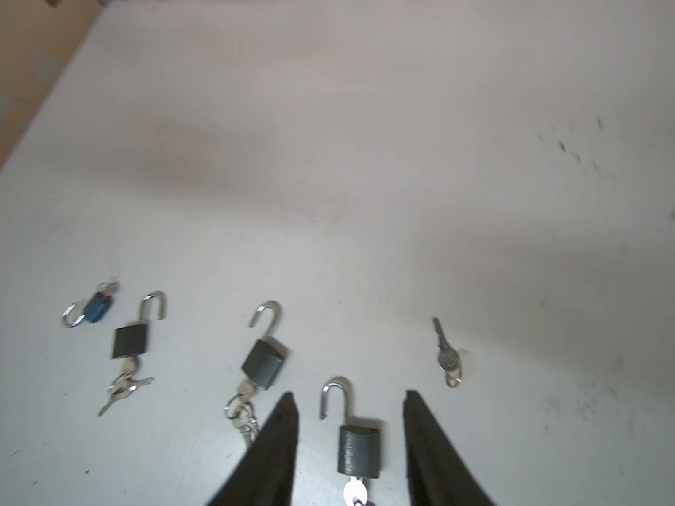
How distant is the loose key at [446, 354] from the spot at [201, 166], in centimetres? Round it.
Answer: The distance from the spot at [201, 166] to the loose key at [446, 354] is 35 centimetres.
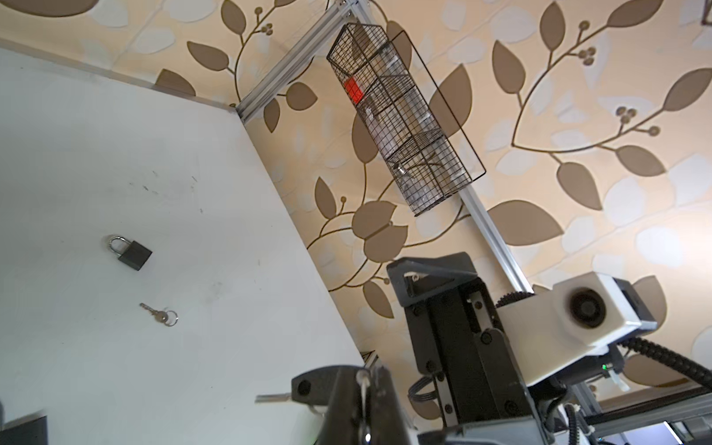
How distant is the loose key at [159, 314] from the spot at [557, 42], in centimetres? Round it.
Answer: The distance from the spot at [557, 42] to the loose key at [159, 314] is 82 centimetres.
